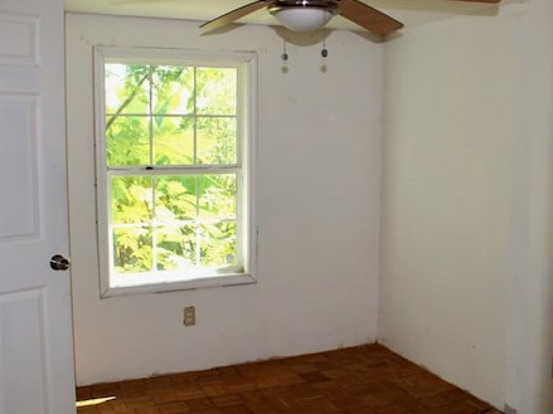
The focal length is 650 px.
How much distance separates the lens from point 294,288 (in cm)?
413

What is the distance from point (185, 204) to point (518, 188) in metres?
1.87

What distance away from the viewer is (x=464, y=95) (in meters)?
3.52

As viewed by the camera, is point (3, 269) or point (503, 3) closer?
point (3, 269)

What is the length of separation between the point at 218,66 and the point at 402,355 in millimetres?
2133

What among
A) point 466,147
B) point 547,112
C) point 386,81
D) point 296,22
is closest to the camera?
point 296,22

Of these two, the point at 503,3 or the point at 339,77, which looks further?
the point at 339,77

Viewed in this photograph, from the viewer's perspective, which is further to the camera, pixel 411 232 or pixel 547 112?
pixel 411 232

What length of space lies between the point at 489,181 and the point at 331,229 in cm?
115

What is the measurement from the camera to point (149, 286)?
3752 mm

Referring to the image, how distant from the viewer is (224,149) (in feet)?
13.0

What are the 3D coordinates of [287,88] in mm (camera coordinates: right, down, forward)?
(69, -722, 3960)

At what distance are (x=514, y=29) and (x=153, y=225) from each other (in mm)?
2217

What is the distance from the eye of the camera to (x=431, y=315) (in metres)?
3.87

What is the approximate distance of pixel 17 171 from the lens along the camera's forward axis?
2.57 meters

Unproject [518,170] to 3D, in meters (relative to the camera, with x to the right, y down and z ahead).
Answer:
(1.19, -0.18, 3.17)

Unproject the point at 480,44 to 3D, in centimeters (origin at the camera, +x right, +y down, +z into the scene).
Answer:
(107, -85, 337)

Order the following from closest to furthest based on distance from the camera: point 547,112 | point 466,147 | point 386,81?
point 547,112, point 466,147, point 386,81

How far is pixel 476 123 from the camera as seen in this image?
135 inches

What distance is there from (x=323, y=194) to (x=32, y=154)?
1998 millimetres

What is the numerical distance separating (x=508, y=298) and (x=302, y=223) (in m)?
1.36

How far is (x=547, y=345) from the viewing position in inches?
120

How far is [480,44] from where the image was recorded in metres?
3.37
